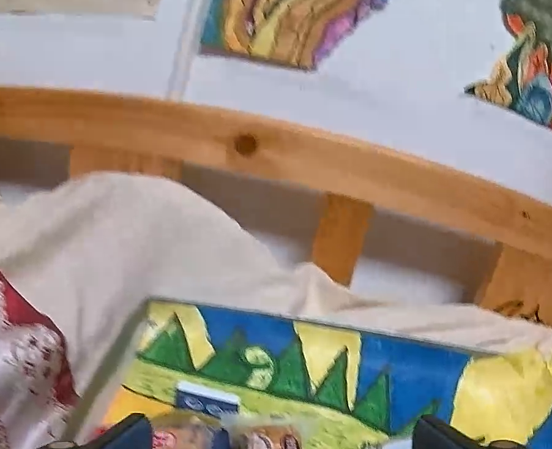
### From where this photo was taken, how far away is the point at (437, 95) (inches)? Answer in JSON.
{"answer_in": 18.2}

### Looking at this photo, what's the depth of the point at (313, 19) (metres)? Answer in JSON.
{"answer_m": 0.451}

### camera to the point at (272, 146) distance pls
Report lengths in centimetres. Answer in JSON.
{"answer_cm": 41.9}

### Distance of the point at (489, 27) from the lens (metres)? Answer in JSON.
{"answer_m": 0.438}

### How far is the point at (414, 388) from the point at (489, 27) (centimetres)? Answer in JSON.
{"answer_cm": 39.6}

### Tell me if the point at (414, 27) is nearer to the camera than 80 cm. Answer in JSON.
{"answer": true}

